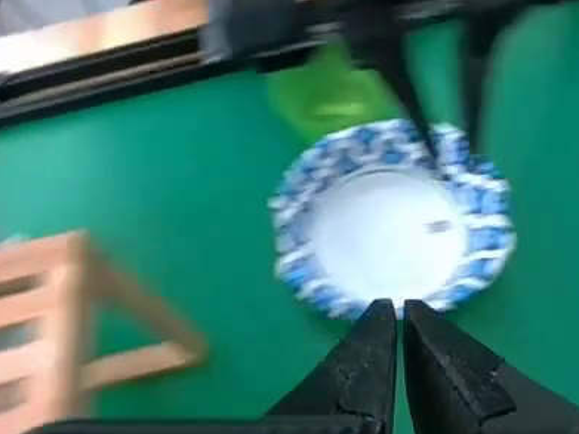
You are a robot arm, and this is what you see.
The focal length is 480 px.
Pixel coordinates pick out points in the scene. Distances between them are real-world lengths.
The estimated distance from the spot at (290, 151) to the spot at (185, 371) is 216 mm.
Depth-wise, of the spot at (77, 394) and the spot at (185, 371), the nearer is the spot at (77, 394).
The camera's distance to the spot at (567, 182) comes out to 374 mm.
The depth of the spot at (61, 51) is 621 mm.
